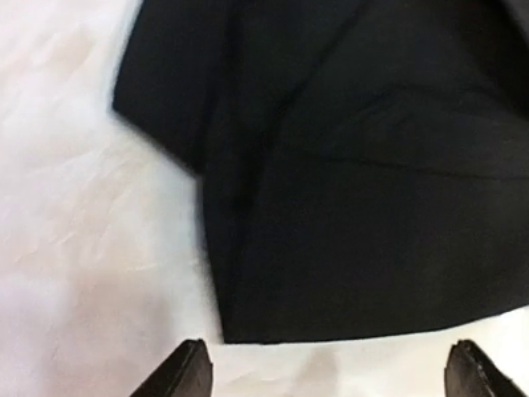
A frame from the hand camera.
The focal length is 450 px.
The three-part move needed to put the fingertips on the black garment at (446, 76) is 4.8 centimetres to the right, 3.2 centimetres up and 11.1 centimetres forward.
